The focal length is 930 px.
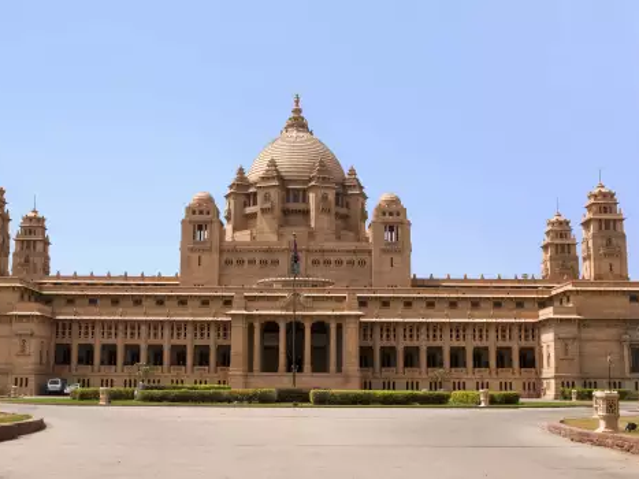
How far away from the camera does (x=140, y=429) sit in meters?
41.4

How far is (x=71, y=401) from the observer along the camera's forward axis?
72.8 meters

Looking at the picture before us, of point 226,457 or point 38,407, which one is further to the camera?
point 38,407

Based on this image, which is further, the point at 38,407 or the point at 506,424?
the point at 38,407

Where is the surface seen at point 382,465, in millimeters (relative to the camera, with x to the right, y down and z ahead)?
(1800, 6485, 26678)

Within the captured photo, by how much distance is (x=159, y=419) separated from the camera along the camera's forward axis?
49320mm

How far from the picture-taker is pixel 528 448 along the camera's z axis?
3317 centimetres

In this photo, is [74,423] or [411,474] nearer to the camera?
[411,474]

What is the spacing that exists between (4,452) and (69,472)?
24.0ft

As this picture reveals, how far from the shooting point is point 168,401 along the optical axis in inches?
2760

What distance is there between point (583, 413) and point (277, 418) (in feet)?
66.4

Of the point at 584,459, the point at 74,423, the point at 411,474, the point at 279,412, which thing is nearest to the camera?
the point at 411,474

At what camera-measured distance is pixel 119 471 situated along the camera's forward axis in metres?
25.0

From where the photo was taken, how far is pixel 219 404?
68812 millimetres

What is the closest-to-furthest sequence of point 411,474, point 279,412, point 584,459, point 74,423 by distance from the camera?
point 411,474, point 584,459, point 74,423, point 279,412

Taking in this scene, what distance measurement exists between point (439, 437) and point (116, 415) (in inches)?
904

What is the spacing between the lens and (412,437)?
37.6 m

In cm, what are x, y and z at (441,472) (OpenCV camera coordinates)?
(328, 630, 2517)

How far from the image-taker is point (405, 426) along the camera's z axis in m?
44.7

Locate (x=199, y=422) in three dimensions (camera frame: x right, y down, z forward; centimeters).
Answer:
(-607, 922, 4683)

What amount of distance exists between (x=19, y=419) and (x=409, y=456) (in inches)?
857

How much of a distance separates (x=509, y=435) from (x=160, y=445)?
49.4 ft

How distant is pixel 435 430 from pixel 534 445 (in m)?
8.07
